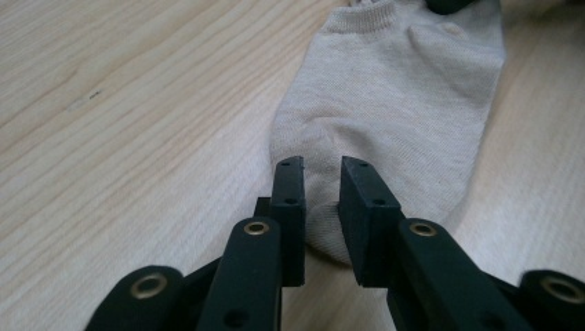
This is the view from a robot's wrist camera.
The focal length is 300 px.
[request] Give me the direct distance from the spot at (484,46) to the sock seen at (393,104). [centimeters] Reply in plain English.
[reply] A straight line from the spot at (484,46) to the sock seen at (393,104) would be 6.8 centimeters long.
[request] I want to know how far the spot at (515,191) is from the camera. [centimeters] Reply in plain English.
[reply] The camera is separated from the spot at (515,191) by 11.8 centimeters.
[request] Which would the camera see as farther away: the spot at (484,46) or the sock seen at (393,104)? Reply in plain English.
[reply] Looking at the spot at (484,46) and the sock seen at (393,104), the one further back is the spot at (484,46).
